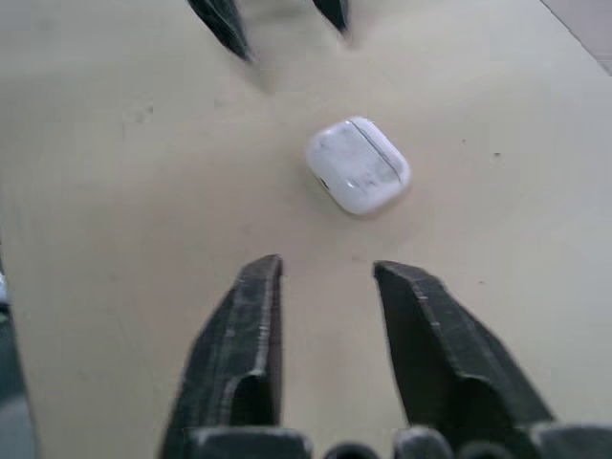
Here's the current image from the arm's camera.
<question>Planning a pinch grasp on the case: how wide is it? Answer in a sentence.</question>
<answer>It measures about 4.5 cm.</answer>
